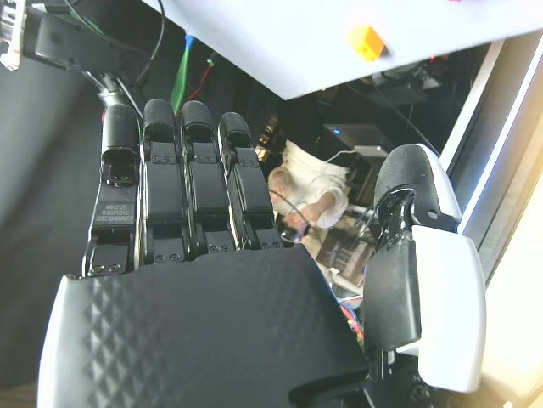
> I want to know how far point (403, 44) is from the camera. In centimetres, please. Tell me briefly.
Point (403, 44) lies at roughly 28.9 centimeters from the camera.
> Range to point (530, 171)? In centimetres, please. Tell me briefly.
Seen from the camera, point (530, 171) lies at a depth of 37.5 centimeters.
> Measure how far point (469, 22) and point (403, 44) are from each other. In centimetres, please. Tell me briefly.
distance from point (469, 22) to point (403, 44) is roughly 7.2 centimeters
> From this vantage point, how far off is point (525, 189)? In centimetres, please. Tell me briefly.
In camera coordinates, point (525, 189) has a depth of 37.6 centimeters.
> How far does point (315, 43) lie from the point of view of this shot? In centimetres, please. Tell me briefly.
The depth of point (315, 43) is 35.7 centimeters.
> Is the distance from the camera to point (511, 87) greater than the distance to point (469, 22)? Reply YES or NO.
YES.
